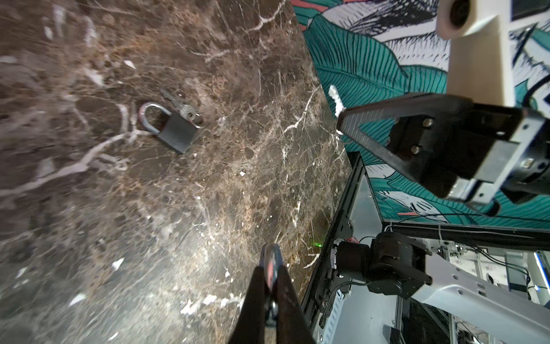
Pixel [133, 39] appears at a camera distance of 183 mm.
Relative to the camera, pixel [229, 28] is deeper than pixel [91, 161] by 117 mm.
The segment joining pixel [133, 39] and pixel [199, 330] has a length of 277 mm.
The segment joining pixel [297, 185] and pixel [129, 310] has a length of 264 mm.
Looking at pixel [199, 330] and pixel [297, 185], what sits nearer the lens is pixel [199, 330].
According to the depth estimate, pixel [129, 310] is 160 mm from the camera.
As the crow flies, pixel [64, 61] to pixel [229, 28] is 190 mm.
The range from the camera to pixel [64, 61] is 147 mm.
